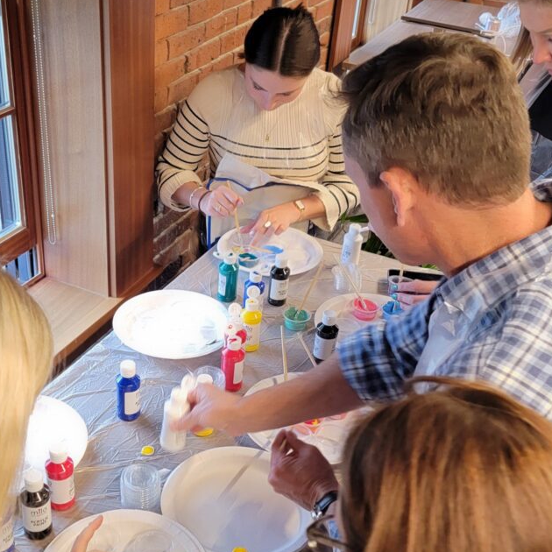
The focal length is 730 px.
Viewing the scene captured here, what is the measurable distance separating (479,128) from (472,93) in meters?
0.06

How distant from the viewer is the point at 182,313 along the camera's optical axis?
193 cm

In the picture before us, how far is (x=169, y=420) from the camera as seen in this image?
58.8 inches

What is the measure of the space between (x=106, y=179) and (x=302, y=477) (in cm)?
130

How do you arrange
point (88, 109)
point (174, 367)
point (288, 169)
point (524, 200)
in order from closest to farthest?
point (524, 200), point (174, 367), point (88, 109), point (288, 169)

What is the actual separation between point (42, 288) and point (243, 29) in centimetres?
129

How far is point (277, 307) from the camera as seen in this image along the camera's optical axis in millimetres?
2032

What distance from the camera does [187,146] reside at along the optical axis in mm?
2526

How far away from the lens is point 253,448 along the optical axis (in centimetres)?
154

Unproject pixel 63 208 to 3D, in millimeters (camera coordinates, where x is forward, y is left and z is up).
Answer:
(2375, 701, 222)

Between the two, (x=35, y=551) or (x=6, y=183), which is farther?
(x=6, y=183)

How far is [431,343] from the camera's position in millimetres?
1279

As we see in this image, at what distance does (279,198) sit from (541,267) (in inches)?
61.6

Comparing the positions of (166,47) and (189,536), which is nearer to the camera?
(189,536)

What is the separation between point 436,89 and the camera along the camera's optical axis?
117 centimetres

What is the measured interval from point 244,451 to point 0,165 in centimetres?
126

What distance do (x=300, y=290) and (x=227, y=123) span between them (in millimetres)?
730

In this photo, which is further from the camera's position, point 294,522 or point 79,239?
point 79,239

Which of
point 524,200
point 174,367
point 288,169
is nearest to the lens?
point 524,200

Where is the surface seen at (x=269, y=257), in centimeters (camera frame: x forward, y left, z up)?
(219, 2, 6)

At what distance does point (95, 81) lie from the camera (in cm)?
211

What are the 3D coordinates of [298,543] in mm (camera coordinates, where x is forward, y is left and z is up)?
(1345, -41, -497)

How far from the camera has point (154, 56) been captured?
235 cm
